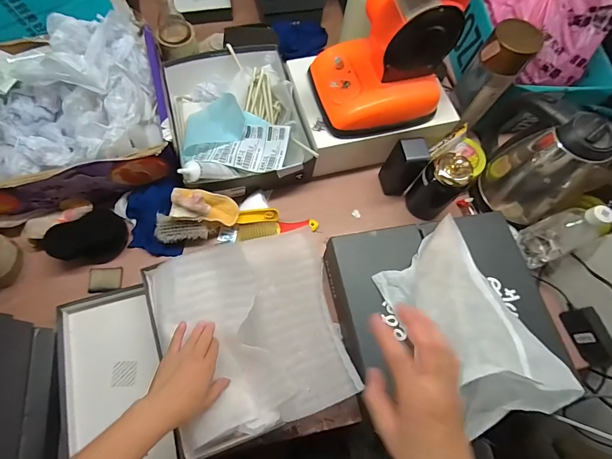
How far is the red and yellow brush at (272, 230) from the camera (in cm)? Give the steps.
Edge pixels: (236, 233), (318, 222)
Physical size across the view ~ 16.5 cm
Apparent size = sqrt((318 - 236)**2 + (233 - 222)**2) = 83 px
Focal length ~ 340 px
Distance from the camera = focal length * physical size / apparent size = 340 * 16.5 / 83 = 67.6 cm
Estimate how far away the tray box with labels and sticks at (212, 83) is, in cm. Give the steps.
Edge pixels: (224, 48), (250, 193)
Physical size across the view ~ 31.0 cm
Apparent size = sqrt((250 - 224)**2 + (193 - 48)**2) = 147 px
Distance from the camera = focal length * physical size / apparent size = 340 * 31.0 / 147 = 71.7 cm
